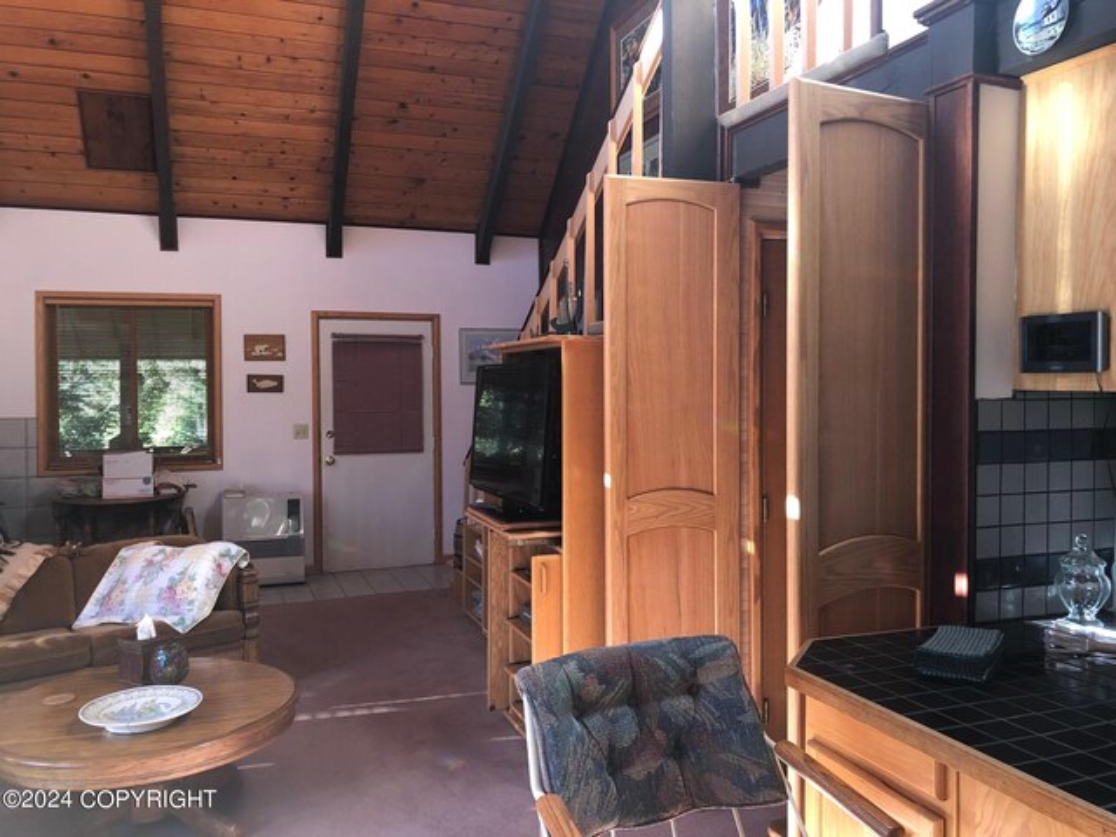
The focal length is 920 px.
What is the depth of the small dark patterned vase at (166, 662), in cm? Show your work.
Endpoints: (168, 640), (168, 685)
Real size: about 14.3 cm
Size in the image = 685 - 640 = 45 px
Depth = focal length * real size / size in the image = 920 * 14.3 / 45 = 292.4 cm
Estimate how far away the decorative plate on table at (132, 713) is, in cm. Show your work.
Endpoints: (79, 721), (203, 697)
Real size: about 37.4 cm
Size in the image = sqrt((203 - 79)^2 + (721 - 697)^2) = 126 px
Depth = focal length * real size / size in the image = 920 * 37.4 / 126 = 273.1 cm
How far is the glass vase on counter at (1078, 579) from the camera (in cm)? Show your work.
Endpoints: (1082, 533), (1082, 624)
Real size: about 20.7 cm
Size in the image = 624 - 533 = 91 px
Depth = focal length * real size / size in the image = 920 * 20.7 / 91 = 209.3 cm
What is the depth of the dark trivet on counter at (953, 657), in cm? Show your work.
Endpoints: (917, 649), (1000, 657)
Real size: about 17.1 cm
Size in the image = sqrt((1000 - 917)^2 + (657 - 649)^2) = 83 px
Depth = focal length * real size / size in the image = 920 * 17.1 / 83 = 189.5 cm
